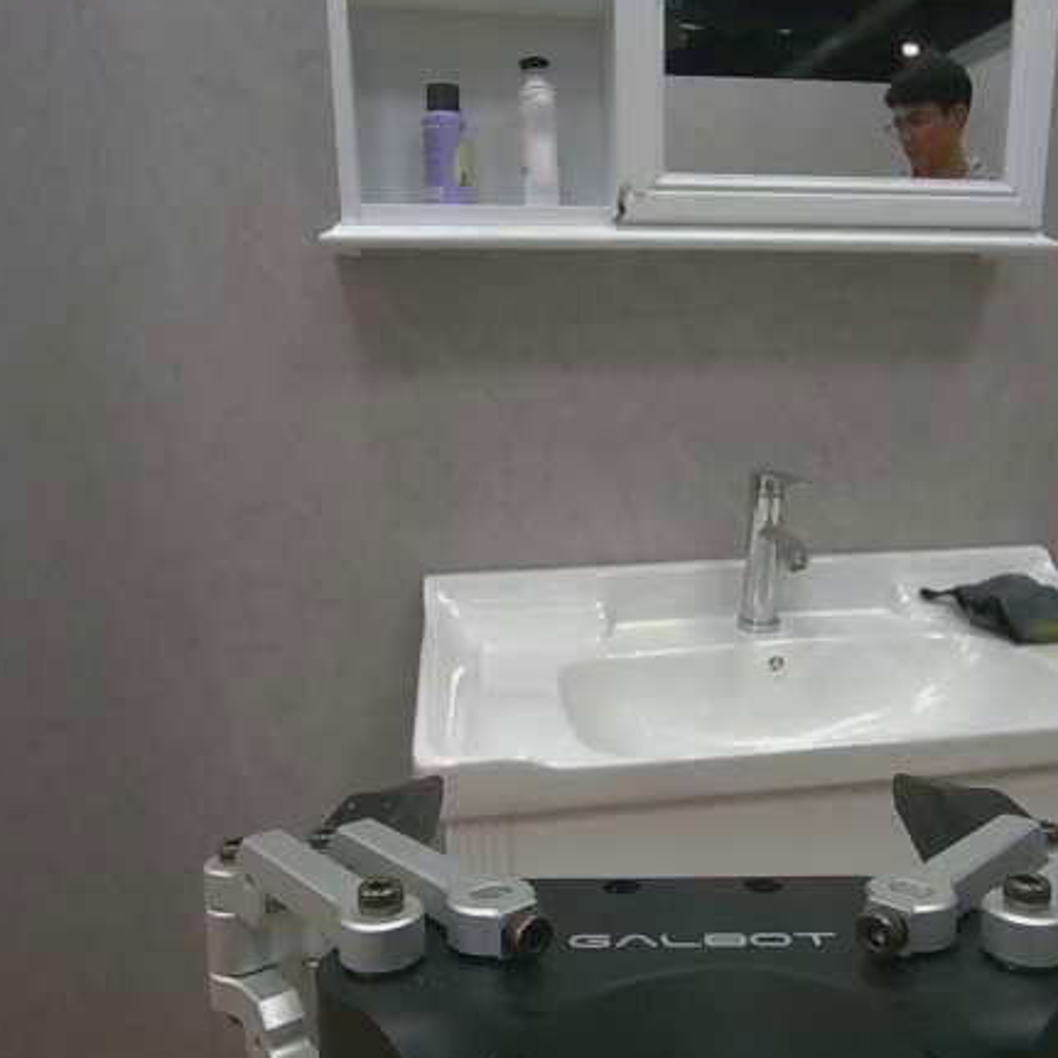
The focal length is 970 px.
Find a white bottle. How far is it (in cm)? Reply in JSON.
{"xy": [536, 99], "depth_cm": 98.6}
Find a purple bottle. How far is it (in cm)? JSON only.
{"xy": [450, 173], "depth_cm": 98.6}
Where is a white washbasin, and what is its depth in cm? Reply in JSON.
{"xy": [575, 683], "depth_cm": 104.1}
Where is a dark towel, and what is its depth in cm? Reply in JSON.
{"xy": [1012, 607], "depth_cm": 111.2}
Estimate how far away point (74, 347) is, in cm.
102.9
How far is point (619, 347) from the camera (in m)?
1.13
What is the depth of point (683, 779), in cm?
74.7
